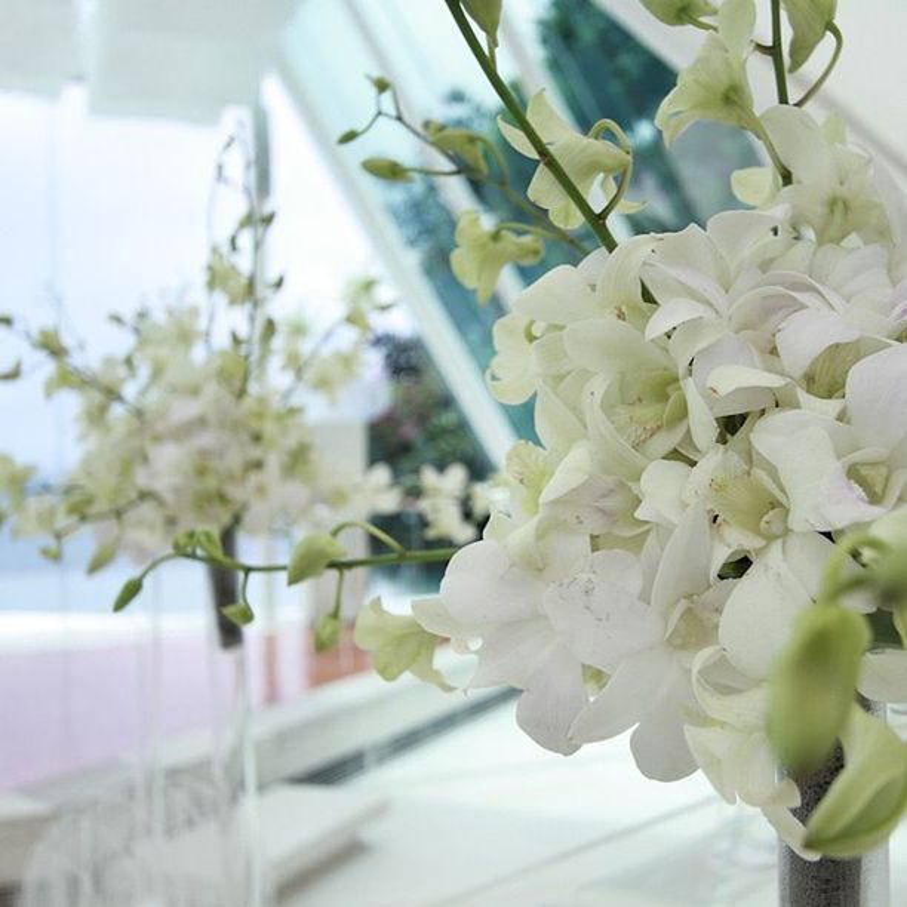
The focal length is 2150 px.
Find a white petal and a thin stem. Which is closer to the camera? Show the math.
White petal: at (771, 600), depth ≈ 53.2 cm
Thin stem: at (331, 566), depth ≈ 67.4 cm
Depths: 53.2 < 67.4
Closer: white petal
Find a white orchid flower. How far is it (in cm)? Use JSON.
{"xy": [643, 640], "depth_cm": 55.8}
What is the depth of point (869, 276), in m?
0.607
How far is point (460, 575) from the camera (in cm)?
58.5
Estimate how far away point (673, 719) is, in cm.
57.0
